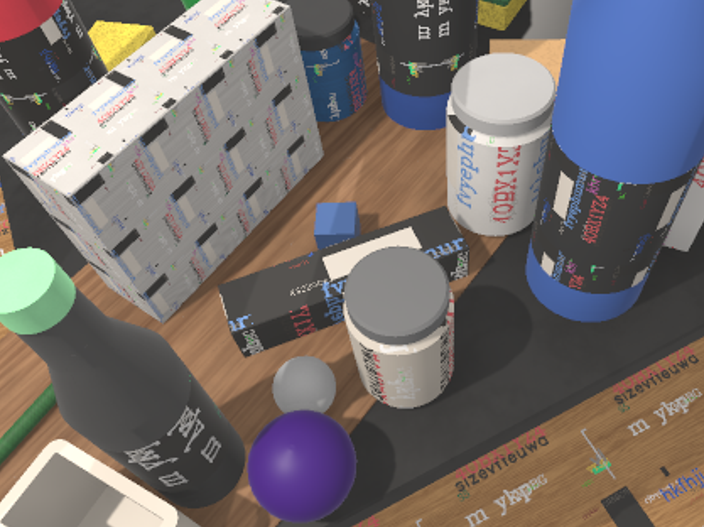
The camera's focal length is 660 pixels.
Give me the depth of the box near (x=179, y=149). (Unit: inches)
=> 17.6 inches
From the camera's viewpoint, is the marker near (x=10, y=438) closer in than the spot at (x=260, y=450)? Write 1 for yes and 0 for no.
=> 0
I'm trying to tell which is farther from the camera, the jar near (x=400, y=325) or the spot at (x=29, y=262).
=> the jar near (x=400, y=325)
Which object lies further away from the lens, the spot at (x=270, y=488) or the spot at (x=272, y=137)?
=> the spot at (x=272, y=137)
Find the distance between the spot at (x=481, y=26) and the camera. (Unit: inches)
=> 26.7 inches
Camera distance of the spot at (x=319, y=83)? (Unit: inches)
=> 22.7 inches
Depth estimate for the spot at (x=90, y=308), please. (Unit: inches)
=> 11.3 inches
